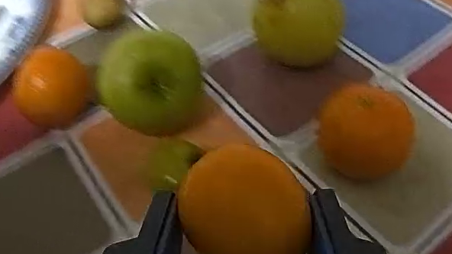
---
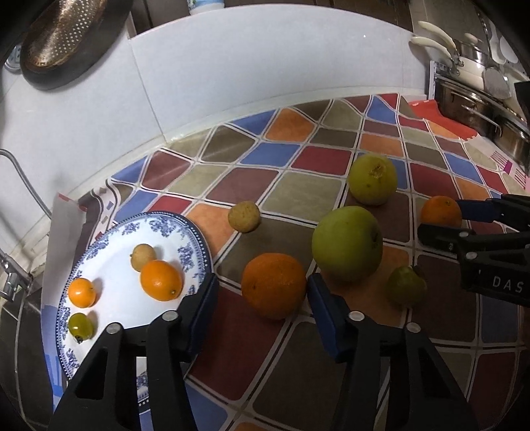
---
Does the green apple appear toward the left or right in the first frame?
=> left
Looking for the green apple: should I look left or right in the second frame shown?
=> right
